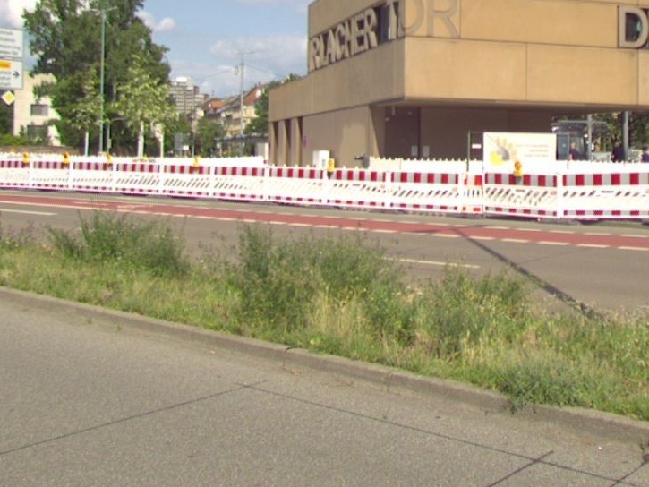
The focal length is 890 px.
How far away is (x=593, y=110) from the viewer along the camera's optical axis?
29.2 meters

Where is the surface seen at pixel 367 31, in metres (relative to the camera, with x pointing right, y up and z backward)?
(1.48, 6.95, -29.64)

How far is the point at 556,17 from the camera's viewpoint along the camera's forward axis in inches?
1064

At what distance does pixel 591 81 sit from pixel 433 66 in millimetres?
5374

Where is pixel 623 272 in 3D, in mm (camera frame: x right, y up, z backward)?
(3785, -353, -11139)

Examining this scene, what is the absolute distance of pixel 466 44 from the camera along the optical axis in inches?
1041

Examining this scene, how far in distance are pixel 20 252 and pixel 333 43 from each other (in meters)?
23.5

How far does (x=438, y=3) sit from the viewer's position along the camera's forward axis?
2611cm

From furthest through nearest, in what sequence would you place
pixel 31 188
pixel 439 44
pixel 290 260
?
pixel 31 188, pixel 439 44, pixel 290 260

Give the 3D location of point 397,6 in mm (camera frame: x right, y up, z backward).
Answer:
(2274, 7150, -27113)

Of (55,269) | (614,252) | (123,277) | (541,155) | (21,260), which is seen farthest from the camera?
(541,155)

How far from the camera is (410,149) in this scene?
30.1m

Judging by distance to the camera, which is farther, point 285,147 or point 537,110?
point 285,147

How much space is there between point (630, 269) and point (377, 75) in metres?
18.3

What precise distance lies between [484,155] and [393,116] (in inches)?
128

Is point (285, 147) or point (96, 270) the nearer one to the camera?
point (96, 270)

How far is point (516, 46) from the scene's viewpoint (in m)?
26.8

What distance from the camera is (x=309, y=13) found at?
3771 cm

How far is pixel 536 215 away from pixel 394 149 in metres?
11.1

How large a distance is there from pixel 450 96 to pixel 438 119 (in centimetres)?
373

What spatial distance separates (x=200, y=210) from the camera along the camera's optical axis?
73.6 ft

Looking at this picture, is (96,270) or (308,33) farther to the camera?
(308,33)

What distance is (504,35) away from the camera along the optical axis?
26.7 m
